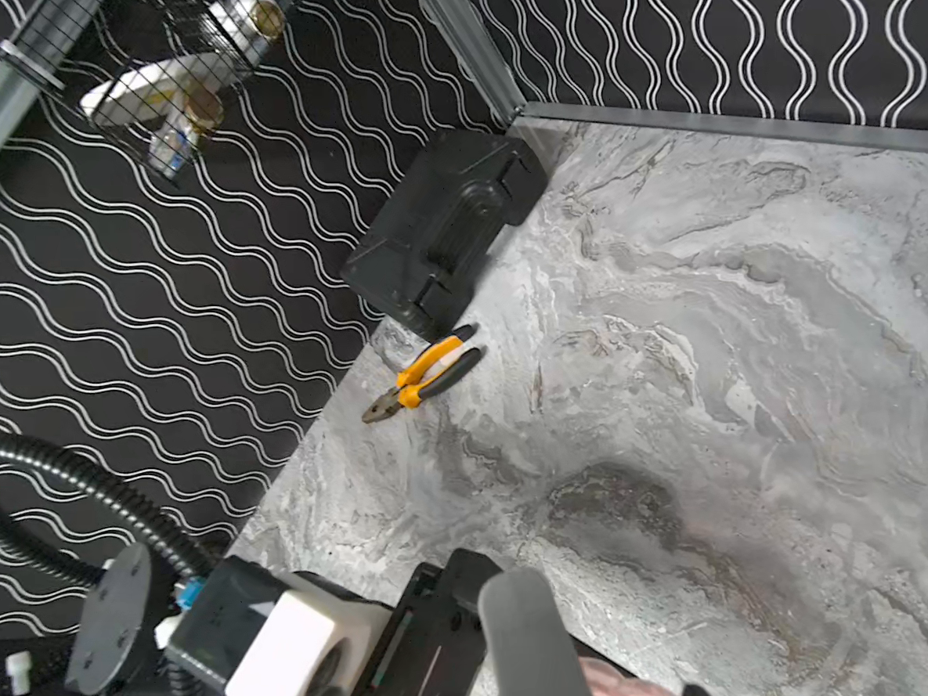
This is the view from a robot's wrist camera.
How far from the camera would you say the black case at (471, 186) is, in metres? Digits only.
0.599
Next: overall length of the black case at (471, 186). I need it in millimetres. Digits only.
231
